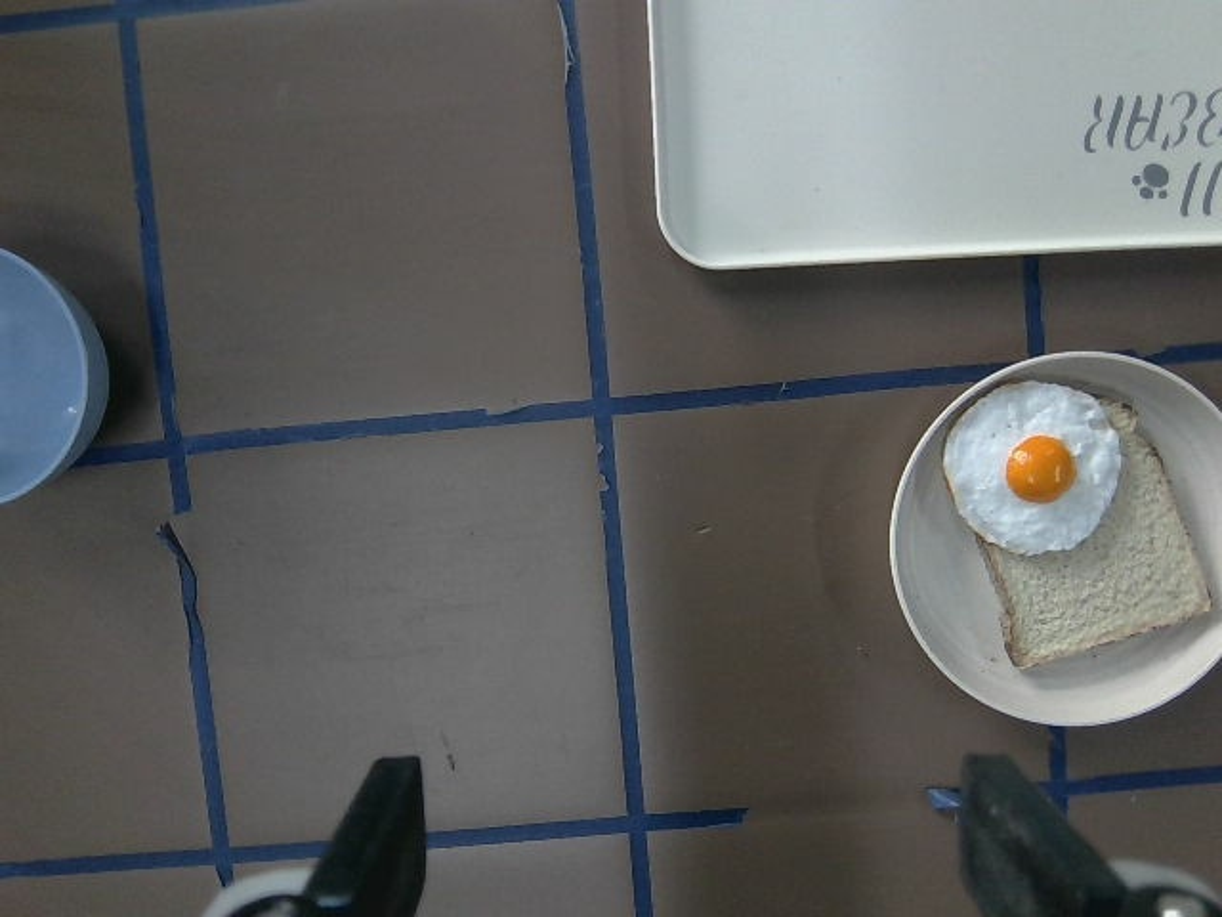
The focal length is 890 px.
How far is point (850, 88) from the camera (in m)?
0.475
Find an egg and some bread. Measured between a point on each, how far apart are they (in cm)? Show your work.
Egg: at (1033, 449), depth ≈ 45.3 cm
Bread: at (1131, 581), depth ≈ 47.0 cm
Offset across the image ≈ 9.2 cm
Depth offset = 47.0 − 45.3 = 1.7 cm
Total distance = √(offset across the image² + depth offset²) = √(9.2² + 1.7²) = 9.4 cm
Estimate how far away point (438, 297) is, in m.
0.487
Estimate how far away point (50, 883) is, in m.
0.510
